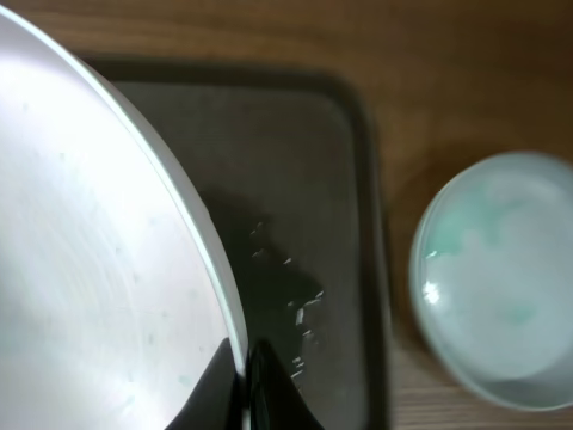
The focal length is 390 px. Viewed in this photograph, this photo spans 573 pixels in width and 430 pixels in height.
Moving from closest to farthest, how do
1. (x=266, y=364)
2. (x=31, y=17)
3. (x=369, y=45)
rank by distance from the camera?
(x=266, y=364) < (x=31, y=17) < (x=369, y=45)

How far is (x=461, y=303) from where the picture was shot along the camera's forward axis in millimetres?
306

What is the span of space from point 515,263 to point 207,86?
0.276 metres

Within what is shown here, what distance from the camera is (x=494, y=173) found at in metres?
0.320

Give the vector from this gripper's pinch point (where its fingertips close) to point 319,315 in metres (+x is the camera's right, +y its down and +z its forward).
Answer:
(0.033, 0.037, 0.185)

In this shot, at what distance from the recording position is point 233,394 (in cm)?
6.7

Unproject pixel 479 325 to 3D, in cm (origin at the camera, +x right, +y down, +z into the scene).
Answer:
(14.4, 8.3, 30.7)

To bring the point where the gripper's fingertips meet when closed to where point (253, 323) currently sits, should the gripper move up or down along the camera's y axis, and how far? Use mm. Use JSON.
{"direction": "down", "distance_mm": 40}

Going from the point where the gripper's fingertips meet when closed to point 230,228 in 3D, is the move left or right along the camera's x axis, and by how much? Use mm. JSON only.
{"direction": "left", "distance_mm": 30}

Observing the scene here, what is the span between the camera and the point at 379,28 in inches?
13.05

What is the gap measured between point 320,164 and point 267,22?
0.123 metres

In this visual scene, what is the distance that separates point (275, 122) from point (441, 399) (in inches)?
9.32

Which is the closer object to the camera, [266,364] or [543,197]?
[266,364]

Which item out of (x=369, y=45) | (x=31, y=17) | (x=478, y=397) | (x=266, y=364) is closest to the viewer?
(x=266, y=364)

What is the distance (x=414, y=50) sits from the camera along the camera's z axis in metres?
0.336

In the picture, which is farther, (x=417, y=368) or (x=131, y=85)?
(x=417, y=368)

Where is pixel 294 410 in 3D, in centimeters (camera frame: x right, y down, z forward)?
(0.1, 3.1, 6.1)

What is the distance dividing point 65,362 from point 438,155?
0.296 meters

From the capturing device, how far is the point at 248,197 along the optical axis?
280 millimetres

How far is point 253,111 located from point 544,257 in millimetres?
259

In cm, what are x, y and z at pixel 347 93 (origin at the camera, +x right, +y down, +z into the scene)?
(4.8, -9.6, 31.3)

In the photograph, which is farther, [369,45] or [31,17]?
[369,45]

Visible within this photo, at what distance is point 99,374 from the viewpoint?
0.130 metres

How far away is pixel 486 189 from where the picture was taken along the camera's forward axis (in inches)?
12.67

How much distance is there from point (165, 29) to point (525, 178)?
30.7cm

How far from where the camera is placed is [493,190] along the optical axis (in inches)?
12.77

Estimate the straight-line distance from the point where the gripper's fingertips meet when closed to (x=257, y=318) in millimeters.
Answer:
177
